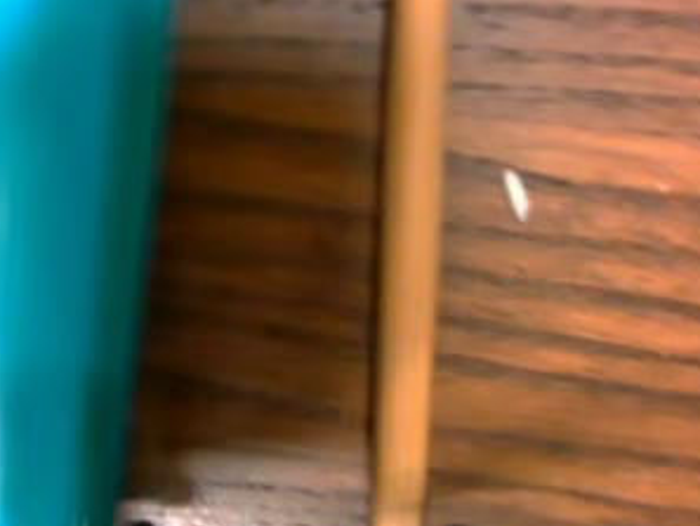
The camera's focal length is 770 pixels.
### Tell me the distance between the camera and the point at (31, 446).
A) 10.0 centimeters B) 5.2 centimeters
A) 10.0 centimeters

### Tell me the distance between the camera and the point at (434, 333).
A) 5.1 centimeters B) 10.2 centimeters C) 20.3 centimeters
B) 10.2 centimeters

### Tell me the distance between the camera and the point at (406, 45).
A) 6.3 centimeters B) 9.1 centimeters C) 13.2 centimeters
B) 9.1 centimeters

